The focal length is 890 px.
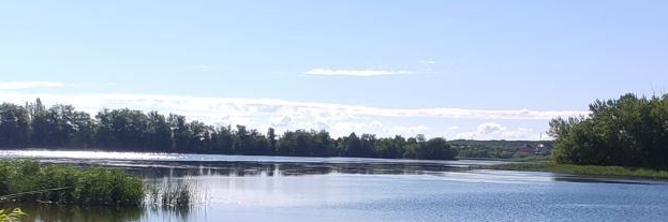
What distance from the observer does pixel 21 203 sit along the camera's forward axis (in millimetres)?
21554

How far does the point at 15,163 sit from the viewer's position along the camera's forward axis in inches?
936

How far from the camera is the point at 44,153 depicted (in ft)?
235

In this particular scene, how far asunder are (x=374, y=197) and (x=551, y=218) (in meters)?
7.23

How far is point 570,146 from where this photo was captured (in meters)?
79.6

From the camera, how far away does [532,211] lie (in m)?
26.5

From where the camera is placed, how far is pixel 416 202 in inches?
1131

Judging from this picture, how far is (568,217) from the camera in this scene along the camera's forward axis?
2508cm

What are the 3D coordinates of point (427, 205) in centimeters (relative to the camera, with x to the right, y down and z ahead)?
(284, 291, 2751)

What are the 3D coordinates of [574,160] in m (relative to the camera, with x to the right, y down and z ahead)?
(20.84, 4.32, 78.90)

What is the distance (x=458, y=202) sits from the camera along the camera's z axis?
29.4 m

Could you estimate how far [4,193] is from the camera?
22.0 m

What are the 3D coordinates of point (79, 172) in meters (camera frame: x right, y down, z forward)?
(-6.69, 1.61, 22.85)

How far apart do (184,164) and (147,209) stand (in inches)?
1536
